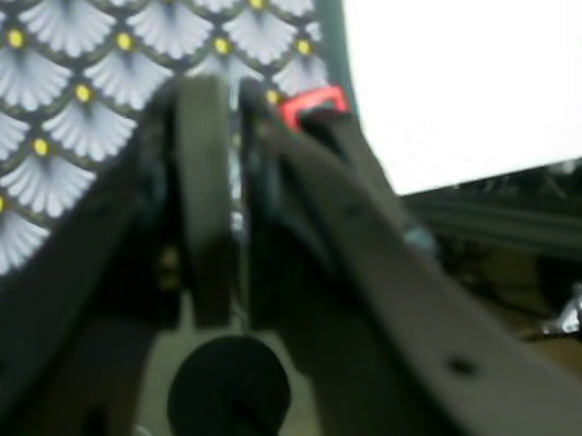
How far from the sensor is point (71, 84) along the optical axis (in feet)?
0.693

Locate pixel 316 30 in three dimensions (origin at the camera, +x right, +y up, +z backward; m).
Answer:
(0.011, 0.081, -0.254)

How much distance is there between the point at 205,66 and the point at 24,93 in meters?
0.069

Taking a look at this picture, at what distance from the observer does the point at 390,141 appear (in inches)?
10.94

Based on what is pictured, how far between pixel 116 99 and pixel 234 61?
0.166 ft

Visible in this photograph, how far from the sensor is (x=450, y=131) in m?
0.294

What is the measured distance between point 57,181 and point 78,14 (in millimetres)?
62

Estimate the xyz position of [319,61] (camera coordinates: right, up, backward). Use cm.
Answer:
(1.2, 6.8, -25.6)

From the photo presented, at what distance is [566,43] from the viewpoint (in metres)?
0.327

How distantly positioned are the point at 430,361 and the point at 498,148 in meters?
0.267

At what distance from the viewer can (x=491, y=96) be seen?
0.305 metres

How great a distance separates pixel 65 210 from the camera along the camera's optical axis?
214mm

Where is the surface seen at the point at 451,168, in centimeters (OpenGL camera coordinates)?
(7.6, 2.5, -29.6)

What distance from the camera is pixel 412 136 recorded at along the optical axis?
0.931ft

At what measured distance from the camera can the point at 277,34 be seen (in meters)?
0.245

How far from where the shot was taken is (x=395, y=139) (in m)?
0.280

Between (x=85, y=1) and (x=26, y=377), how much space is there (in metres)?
0.187
